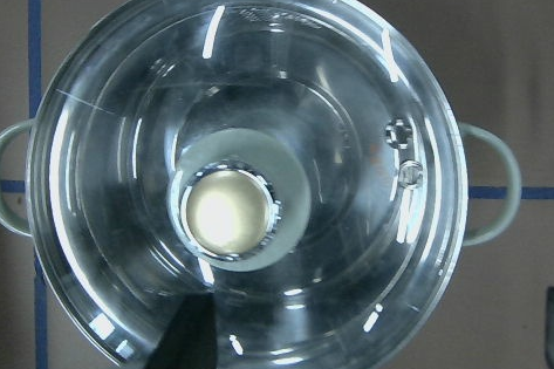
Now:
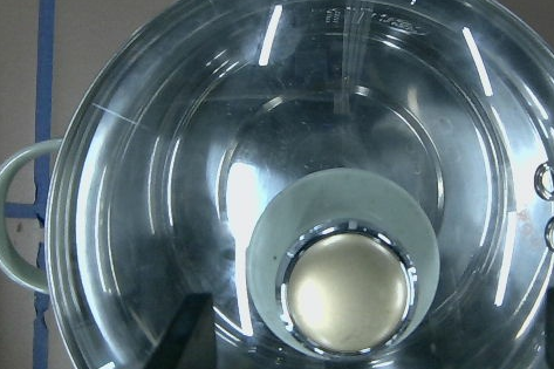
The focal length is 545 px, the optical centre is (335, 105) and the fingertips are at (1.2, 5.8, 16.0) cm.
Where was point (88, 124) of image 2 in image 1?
[55, 106]
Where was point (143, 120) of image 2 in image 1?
[102, 102]
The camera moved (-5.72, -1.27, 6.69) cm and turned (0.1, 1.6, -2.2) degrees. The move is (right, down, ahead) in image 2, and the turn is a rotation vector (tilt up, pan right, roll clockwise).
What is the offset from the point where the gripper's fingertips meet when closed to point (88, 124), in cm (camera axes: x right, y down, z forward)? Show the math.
In image 1: (55, 106)
Lens distortion: small
Corrected for the turn = (55, 106) rotated by (-0.1, -1.6, 2.2) degrees = (36, 96)
Parallax in x = 36 − 88 = -52 px
Pixels from centre = 36 − 335 = -299 px
Depth = (focal length × move right − pixels from centre × move ahead) ÷ parallax = (545 × (-5.72) − (-299) × 6.69) ÷ (-52) = (-3117.4 − (-2000.31)) ÷ (-52) = -1117.09 ÷ (-52) = 21.5 cm
Right of the camera = (x − centre x) × depth ÷ focal length = (88 − 335) × 21.5 ÷ 545 = -9.7 cm
Down from the camera = (y − centre y) × depth ÷ focal length = (124 − 105) × 21.5 ÷ 545 = 0.7 cm
Offset = (right, down, depth) − fingertips = (-9.7, 0.7, 21.5) − (1.2, 5.8, 16.0) = (-10.9, -5.1, 5.5) cm
Between the fingers? no
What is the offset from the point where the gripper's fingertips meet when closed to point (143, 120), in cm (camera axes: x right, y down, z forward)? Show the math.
In image 1: (102, 102)
Lens distortion: small
Corrected for the turn = (102, 102) rotated by (-0.1, -1.6, 2.2) degrees = (84, 94)
Parallax in x = 84 − 143 = -59 px
Pixels from centre = 84 − 335 = -251 px
Depth = (focal length × move right − pixels from centre × move ahead) ÷ parallax = (545 × (-5.72) − (-251) × 6.69) ÷ (-59) = (-3117.4 − (-1679.19)) ÷ (-59) = -1438.21 ÷ (-59) = 24.4 cm
Right of the camera = (x − centre x) × depth ÷ focal length = (143 − 335) × 24.4 ÷ 545 = -8.6 cm
Down from the camera = (y − centre y) × depth ÷ focal length = (120 − 105) × 24.4 ÷ 545 = 0.7 cm
Offset = (right, down, depth) − fingertips = (-8.6, 0.7, 24.4) − (1.2, 5.8, 16.0) = (-9.8, -5.1, 8.4) cm
Between the fingers? no
